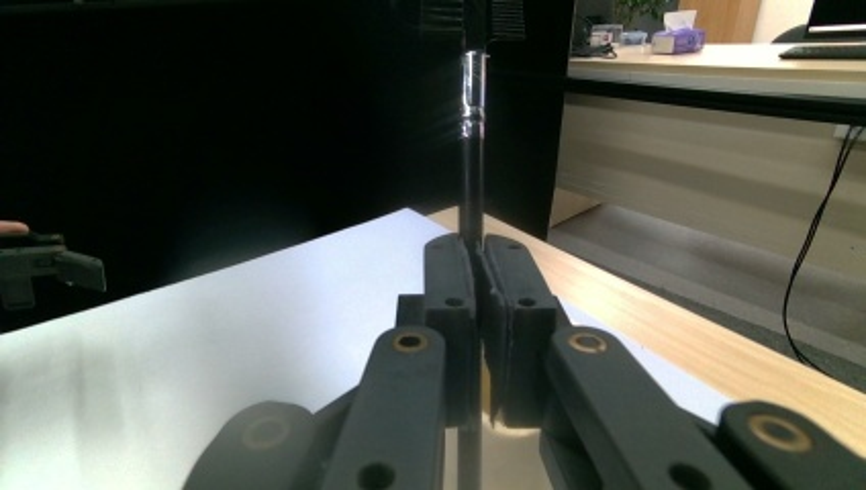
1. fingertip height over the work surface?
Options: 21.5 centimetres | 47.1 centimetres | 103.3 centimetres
21.5 centimetres
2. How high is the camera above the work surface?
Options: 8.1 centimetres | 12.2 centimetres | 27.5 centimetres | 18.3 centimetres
27.5 centimetres
